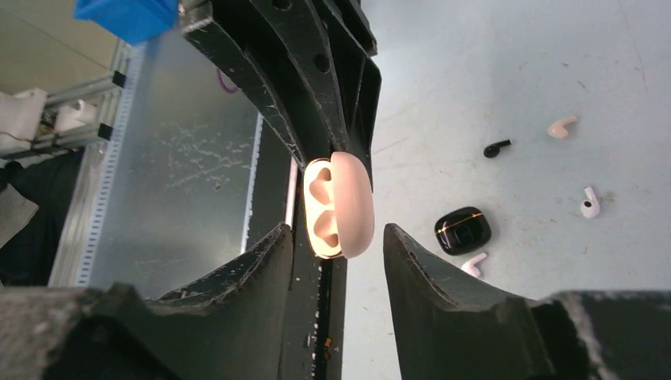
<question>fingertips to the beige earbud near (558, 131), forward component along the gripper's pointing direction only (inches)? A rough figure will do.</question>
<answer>Approximately 7 in.</answer>
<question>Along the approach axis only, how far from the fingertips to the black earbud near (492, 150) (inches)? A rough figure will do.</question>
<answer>Approximately 7 in.</answer>
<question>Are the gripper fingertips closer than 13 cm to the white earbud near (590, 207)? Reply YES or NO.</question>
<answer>NO</answer>
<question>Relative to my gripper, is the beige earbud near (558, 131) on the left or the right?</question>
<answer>Confirmed: right.</answer>
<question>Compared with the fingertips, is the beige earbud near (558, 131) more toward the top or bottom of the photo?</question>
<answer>The beige earbud near (558, 131) is nearer the top of the photo than the fingertips.</answer>
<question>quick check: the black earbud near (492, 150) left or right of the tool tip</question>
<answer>I'd say right.</answer>
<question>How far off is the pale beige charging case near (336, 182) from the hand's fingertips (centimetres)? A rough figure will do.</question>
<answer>3 cm in a straight line.</answer>
